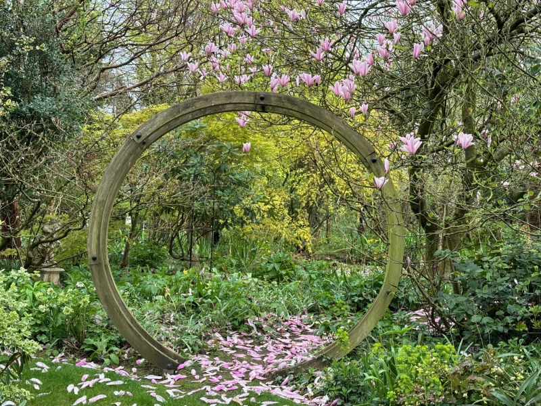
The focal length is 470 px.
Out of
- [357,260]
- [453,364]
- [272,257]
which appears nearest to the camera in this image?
[453,364]

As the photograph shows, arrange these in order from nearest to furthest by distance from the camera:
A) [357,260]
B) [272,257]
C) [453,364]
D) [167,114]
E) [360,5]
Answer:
[453,364] → [167,114] → [360,5] → [272,257] → [357,260]

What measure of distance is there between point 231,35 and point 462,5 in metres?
1.90

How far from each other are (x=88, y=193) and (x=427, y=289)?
3874 millimetres

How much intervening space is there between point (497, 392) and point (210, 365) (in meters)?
2.13

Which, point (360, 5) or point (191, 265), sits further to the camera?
point (191, 265)

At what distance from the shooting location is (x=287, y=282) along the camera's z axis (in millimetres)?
6000

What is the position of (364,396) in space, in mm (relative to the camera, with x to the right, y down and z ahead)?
(581, 1198, 2926)

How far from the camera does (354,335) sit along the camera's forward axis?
357 centimetres

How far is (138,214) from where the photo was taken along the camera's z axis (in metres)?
7.31

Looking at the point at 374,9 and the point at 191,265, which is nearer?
the point at 374,9

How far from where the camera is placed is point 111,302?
345cm

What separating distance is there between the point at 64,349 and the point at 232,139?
368cm

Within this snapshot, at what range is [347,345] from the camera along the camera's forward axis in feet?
11.5

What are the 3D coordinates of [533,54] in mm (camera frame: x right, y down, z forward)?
(1925, -1085, 3447)

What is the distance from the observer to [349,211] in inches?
359

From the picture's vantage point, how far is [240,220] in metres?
7.17

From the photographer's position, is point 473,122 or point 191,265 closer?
point 473,122

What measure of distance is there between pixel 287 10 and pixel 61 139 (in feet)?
11.0

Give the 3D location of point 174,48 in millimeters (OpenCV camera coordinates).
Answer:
(-1918, -3076, 9391)

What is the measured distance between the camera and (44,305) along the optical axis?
366 centimetres

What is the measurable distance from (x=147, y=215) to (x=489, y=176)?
5263 mm

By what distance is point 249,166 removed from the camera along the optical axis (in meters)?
7.40
